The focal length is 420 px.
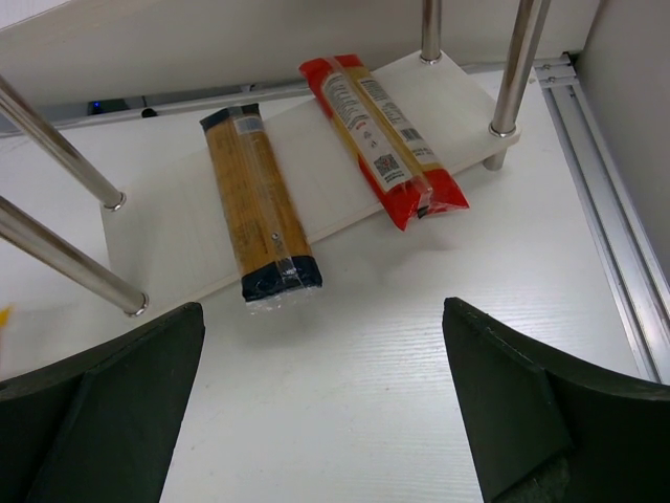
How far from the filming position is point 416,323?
17.66 inches

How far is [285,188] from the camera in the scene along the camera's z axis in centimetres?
46.9

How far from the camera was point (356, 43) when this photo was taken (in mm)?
642

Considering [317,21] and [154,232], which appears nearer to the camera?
[154,232]

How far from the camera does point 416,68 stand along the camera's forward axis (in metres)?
0.548

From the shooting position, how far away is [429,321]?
447 mm

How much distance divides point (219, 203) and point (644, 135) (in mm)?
509

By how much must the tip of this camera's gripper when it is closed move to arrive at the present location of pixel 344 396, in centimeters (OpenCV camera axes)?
(1.3, 12.6, 27.4)

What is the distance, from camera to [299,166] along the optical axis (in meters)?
0.496

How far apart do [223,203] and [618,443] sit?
0.453 meters

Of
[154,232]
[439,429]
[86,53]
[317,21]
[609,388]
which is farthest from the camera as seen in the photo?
[86,53]

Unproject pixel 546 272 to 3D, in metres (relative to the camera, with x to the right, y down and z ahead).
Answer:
(0.231, 0.020, 0.452)

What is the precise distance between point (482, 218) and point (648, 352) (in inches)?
8.46

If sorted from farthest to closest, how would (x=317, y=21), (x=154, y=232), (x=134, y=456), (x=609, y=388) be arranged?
(x=317, y=21) → (x=154, y=232) → (x=134, y=456) → (x=609, y=388)

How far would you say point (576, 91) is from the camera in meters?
0.584

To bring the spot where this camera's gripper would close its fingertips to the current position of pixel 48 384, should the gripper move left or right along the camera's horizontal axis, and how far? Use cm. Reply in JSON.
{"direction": "left", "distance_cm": 4.9}

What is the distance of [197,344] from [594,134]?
1.910ft

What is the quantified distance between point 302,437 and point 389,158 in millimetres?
300

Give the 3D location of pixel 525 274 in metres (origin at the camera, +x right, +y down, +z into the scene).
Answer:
(0.208, 0.022, 0.455)

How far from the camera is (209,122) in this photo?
0.525 meters

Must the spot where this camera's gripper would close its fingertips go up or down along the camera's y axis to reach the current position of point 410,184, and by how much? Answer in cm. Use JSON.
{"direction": "up", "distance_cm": 9.0}

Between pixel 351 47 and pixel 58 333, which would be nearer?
pixel 58 333

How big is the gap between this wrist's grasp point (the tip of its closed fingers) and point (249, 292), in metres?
0.264

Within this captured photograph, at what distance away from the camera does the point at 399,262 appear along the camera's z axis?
488 millimetres

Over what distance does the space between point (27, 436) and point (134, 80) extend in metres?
0.800

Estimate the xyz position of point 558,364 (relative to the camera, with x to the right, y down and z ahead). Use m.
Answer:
(0.046, 0.023, 0.086)

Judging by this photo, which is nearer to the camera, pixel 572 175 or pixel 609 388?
pixel 609 388
